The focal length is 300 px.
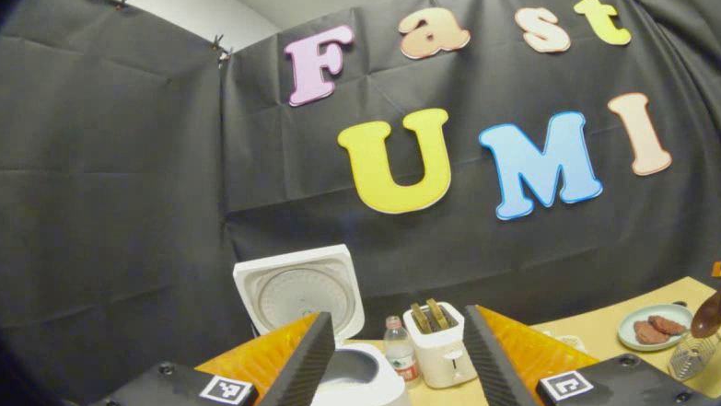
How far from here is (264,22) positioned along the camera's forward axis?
2.461 metres

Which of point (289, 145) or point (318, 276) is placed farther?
point (289, 145)

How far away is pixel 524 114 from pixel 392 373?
884 millimetres

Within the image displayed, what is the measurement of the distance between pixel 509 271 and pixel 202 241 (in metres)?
1.067

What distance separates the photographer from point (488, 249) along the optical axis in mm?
838

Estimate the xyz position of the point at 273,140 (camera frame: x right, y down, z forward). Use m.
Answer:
(-0.340, -0.266, 1.070)

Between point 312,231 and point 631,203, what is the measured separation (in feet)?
3.628

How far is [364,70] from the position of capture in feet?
3.196

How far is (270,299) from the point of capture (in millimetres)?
607

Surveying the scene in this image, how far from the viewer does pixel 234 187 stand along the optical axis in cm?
110.7

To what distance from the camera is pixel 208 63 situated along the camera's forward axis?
45.08 inches

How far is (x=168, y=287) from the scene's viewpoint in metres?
0.800

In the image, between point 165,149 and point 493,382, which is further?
point 165,149

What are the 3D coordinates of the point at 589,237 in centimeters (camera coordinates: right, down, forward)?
(71.8, 13.9, 72.0)

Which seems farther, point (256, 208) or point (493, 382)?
point (256, 208)

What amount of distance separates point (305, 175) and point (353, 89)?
15.25 inches

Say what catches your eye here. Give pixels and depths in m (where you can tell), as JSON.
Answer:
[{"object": "white toaster", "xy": [439, 344], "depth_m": 0.535}, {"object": "pale plate", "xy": [628, 331]}, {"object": "small wire basket", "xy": [690, 358]}, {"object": "small bottle", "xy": [402, 353], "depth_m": 0.582}]

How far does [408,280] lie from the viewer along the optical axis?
917 mm
